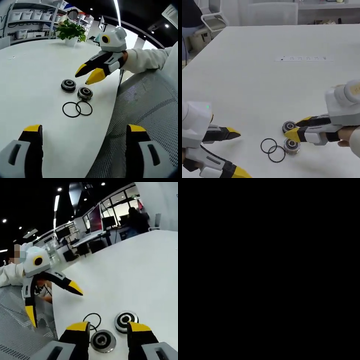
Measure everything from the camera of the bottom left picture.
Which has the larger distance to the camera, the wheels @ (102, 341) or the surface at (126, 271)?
surface at (126, 271)
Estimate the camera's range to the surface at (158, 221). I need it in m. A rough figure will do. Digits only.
1.35
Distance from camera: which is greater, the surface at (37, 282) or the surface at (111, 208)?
surface at (111, 208)
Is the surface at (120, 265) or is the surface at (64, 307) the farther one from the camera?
surface at (120, 265)
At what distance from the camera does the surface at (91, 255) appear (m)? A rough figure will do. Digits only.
0.58
